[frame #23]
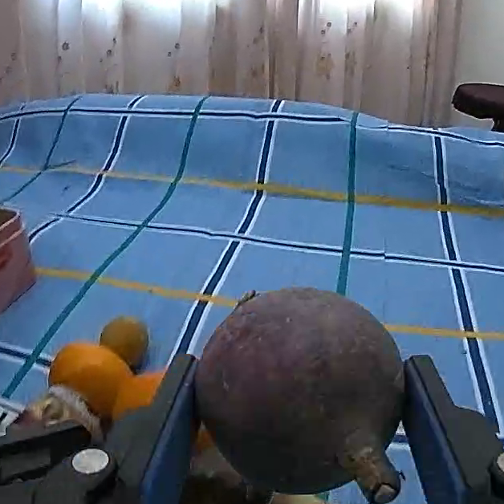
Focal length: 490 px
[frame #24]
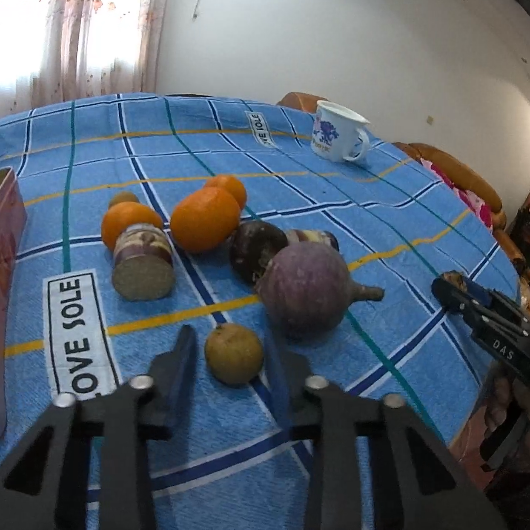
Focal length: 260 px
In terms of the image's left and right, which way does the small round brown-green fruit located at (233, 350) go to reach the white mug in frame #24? right
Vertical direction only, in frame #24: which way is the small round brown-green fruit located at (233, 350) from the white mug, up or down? down
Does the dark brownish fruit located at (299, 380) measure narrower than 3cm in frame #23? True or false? false
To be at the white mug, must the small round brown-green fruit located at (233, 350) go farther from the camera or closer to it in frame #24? farther
